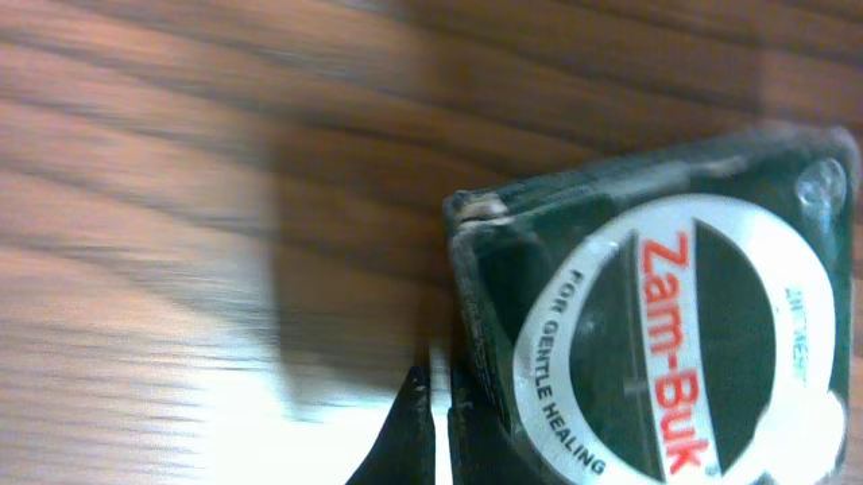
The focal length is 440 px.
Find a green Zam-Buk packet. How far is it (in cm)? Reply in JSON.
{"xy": [651, 264], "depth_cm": 7.2}
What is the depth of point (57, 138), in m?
0.08
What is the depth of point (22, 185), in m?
0.09
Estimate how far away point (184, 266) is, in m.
0.09
